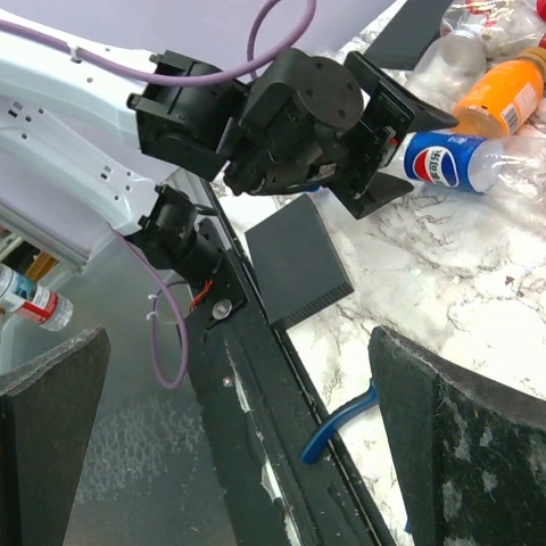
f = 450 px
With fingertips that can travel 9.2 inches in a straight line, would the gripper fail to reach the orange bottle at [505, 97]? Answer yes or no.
yes
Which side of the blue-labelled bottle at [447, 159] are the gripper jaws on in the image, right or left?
left
